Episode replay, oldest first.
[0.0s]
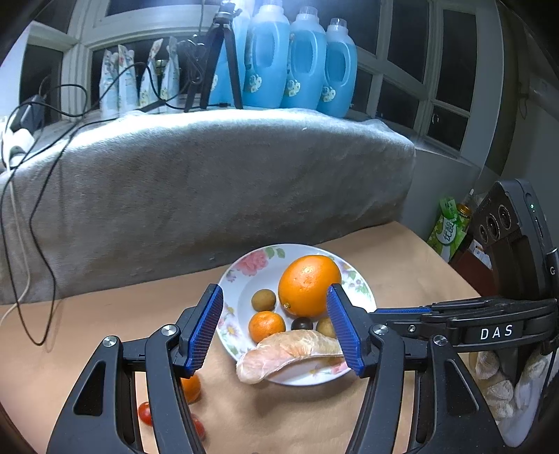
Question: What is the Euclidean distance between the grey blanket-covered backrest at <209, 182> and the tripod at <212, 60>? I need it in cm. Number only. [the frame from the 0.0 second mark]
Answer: 23.4

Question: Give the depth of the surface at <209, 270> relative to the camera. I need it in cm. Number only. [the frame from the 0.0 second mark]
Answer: 27.8

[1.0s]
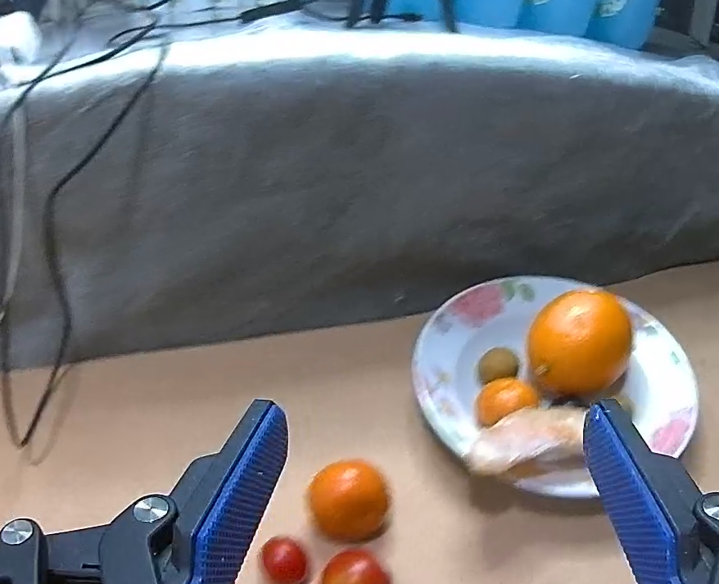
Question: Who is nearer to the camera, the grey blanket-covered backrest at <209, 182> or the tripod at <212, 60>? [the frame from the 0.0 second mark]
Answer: grey blanket-covered backrest

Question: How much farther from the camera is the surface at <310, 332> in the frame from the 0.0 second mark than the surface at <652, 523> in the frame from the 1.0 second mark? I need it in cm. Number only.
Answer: 12.2

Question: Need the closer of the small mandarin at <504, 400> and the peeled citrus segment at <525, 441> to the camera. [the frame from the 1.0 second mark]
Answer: peeled citrus segment

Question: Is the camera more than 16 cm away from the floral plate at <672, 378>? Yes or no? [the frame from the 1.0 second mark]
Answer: yes

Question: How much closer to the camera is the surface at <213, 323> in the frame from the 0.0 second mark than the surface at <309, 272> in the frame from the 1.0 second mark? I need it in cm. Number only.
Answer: 23.0

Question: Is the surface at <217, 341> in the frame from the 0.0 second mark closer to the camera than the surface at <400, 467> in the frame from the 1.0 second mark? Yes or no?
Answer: yes

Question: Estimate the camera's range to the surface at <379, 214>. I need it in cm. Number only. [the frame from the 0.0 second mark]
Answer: 37.5

